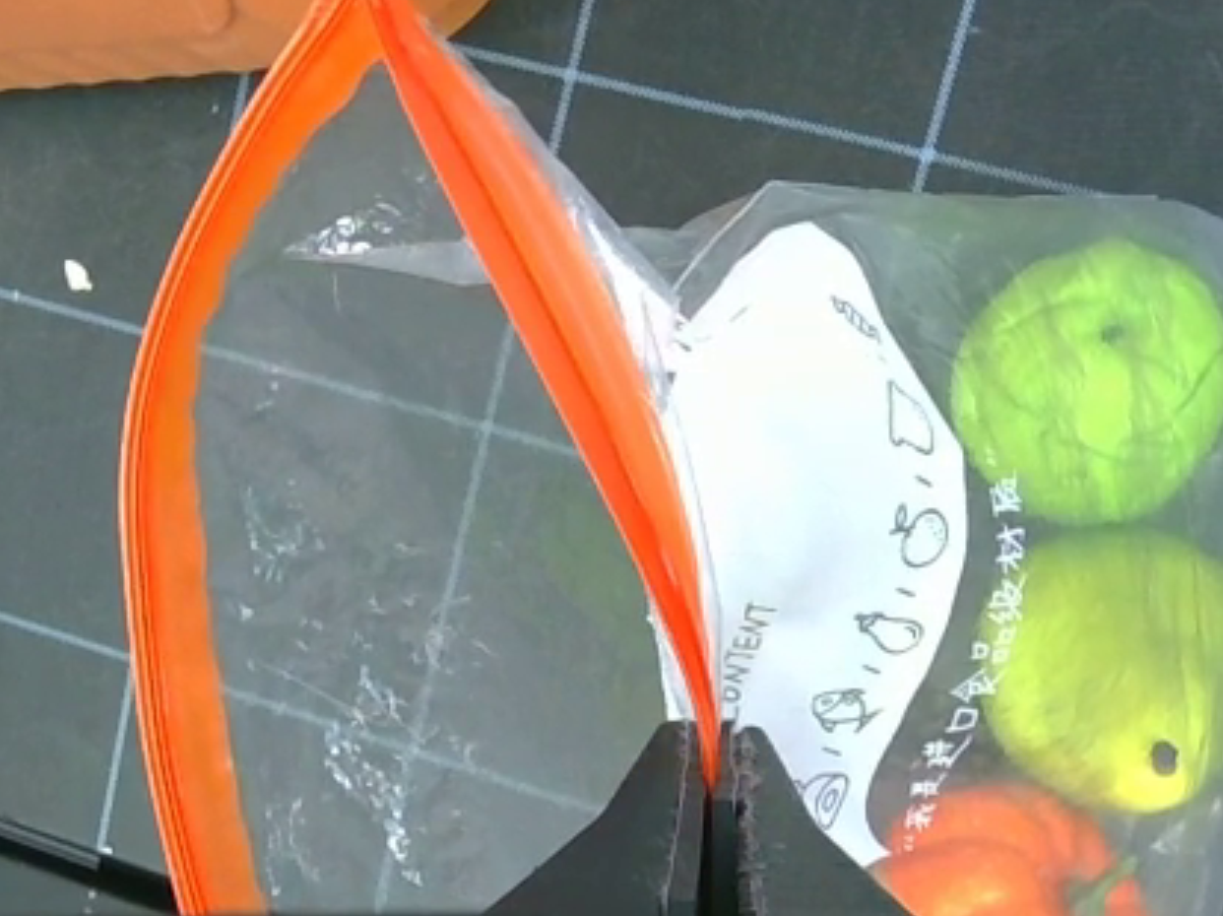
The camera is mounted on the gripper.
What's the grasp width for the yellow-green fruit at [1091, 388] (millimetres)? Answer in a sentence.
The estimated width of the yellow-green fruit at [1091, 388] is 73 mm.
Measure the straight-line distance from the yellow-green fruit at [1091, 388] to the bag at [355, 497]. I need it in millimetres. Answer in a sentence.
The distance separating the yellow-green fruit at [1091, 388] and the bag at [355, 497] is roughly 224 mm.
